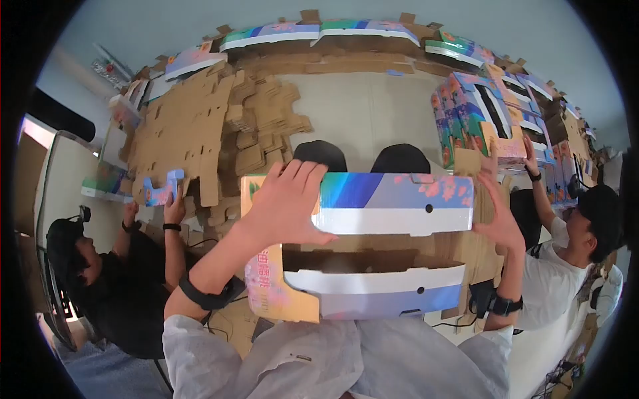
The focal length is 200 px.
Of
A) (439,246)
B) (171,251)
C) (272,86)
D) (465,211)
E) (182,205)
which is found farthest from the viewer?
(272,86)

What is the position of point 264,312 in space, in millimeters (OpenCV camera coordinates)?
(-107, 200, 310)

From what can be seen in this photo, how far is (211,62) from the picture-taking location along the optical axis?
734 mm

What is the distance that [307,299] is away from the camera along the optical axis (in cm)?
29.5

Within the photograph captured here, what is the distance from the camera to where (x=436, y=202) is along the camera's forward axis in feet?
0.958

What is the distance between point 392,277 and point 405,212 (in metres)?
0.105

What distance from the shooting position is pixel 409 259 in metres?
0.376

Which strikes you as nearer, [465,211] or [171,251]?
[465,211]

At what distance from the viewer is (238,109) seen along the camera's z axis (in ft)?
2.242

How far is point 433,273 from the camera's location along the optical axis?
29.1 centimetres

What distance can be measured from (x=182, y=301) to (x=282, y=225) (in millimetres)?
202

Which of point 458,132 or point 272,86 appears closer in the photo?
point 458,132

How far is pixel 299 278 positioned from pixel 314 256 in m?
0.085

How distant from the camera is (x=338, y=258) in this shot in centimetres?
38.7

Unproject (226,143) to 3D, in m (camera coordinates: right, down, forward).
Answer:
(-0.391, -0.225, 0.727)

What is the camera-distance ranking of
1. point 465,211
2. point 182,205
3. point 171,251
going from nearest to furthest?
point 465,211, point 171,251, point 182,205

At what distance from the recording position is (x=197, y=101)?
706 mm

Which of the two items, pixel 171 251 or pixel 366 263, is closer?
pixel 366 263

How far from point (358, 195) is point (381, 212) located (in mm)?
43

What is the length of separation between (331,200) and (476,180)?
0.346 m

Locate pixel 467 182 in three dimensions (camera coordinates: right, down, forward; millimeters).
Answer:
(243, -29, 286)

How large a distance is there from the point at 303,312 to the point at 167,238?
568 millimetres

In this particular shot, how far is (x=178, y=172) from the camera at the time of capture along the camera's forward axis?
0.628m
